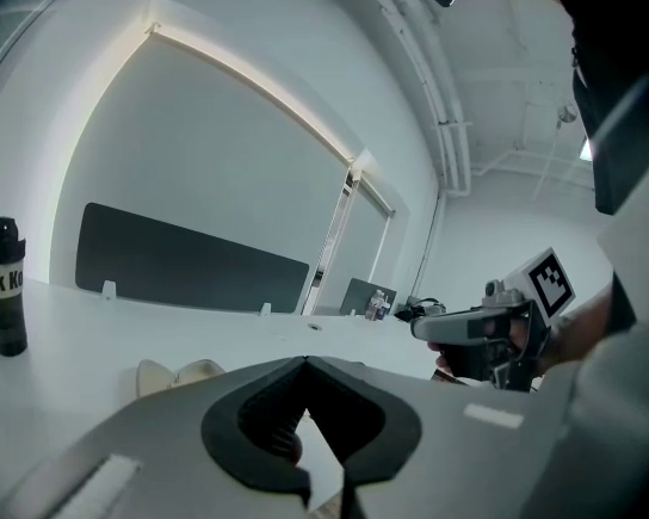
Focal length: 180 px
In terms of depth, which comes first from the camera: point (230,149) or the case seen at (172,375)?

the case seen at (172,375)

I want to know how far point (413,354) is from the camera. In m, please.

around 0.787m

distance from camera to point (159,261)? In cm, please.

around 39.3cm

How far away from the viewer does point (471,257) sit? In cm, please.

around 227.5cm

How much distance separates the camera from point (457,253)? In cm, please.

around 240.4cm

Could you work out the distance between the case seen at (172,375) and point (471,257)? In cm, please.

around 318.4cm

